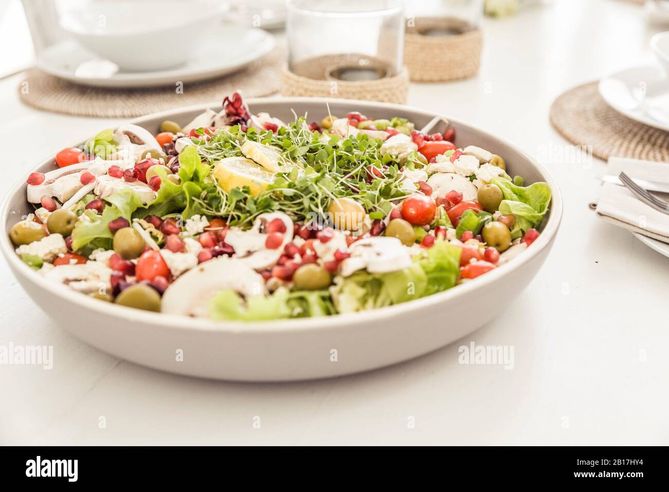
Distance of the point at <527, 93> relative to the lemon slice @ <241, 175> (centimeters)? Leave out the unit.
46.2
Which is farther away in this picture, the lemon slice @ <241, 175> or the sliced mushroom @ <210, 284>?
lemon slice
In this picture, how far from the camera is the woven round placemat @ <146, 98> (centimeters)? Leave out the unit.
91.3
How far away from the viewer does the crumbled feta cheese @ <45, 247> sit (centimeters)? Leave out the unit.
56.0
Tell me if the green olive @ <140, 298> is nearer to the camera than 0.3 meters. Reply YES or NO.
NO
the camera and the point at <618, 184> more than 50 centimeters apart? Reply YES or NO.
YES
